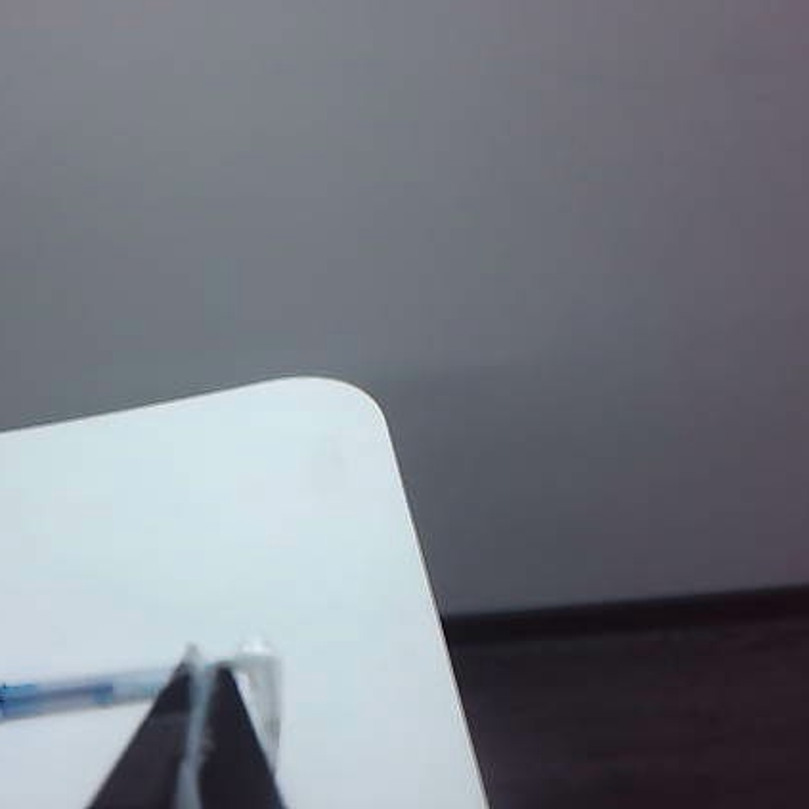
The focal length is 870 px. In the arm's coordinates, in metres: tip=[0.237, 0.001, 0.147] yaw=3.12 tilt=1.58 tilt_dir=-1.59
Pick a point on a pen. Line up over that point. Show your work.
Pen: at (8, 708)
Going straight down, the gripper lands: below the picture
Error right in the picture ≈ -0.117 m
Error up in the picture ≈ 0.150 m
Picture right, in the arm's axes = (cos(yaw), sin(yaw)) = (cos(3.12), sin(3.12)) = (-1.000, 0.022)
Picture up, in the arm's axes = (-sin(yaw), cos(yaw)) = (-0.022, -1.000)
Move = error right × picture right + error up × picture up = -0.117 × (-1.000, 0.022) + 0.150 × (-0.022, -1.000) = (0.114, -0.153) m
New position = tip + move = (0.237, 0.001) + (0.114, -0.153) = (0.351, -0.152) m
Length of the move = √(0.114² + (-0.153)²) = 0.191 m
Lined up already (within 0.02 m)? 0.191 ≥ 0.02, so no
